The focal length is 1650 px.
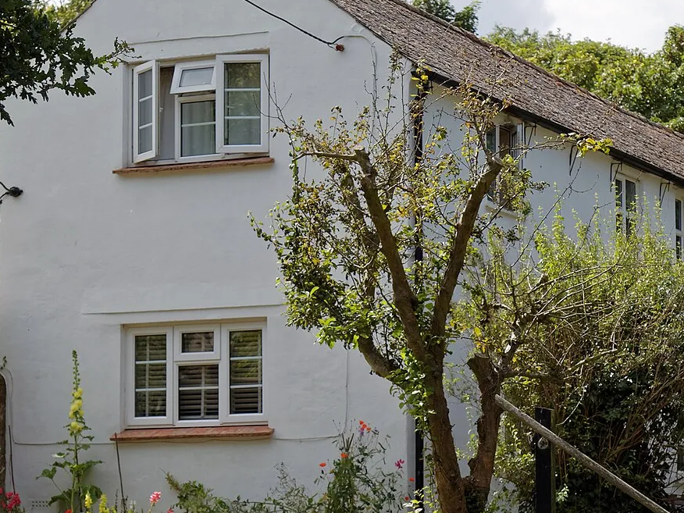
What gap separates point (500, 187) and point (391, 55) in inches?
237

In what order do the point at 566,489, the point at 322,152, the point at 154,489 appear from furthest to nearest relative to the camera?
1. the point at 154,489
2. the point at 566,489
3. the point at 322,152

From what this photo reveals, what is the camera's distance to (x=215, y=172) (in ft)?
70.5

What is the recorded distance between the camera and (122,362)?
71.4 ft

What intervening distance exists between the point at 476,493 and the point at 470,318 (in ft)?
9.53

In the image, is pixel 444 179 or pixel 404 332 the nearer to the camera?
pixel 404 332

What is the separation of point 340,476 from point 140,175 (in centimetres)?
497

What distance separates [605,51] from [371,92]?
3129cm

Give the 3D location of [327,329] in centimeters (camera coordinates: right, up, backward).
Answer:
(-12, -58, -1320)

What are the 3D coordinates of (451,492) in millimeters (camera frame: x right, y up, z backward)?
(867, -1862, -13005)

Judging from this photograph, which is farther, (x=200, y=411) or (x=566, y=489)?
(x=200, y=411)

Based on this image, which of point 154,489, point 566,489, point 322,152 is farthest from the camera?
point 154,489

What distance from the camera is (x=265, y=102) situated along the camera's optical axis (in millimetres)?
21607

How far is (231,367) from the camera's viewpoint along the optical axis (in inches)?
844

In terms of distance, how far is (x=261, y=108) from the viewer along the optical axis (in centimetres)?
2168

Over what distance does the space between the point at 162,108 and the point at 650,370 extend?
8.90 meters

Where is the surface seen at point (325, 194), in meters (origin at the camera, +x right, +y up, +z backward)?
(-0.14, 0.51, -13.63)

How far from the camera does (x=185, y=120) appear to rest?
2208 cm

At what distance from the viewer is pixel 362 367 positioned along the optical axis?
20450mm

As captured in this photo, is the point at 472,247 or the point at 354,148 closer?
the point at 354,148

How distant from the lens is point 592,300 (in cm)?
1544

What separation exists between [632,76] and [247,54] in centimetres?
2782

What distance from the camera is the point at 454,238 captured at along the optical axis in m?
12.9
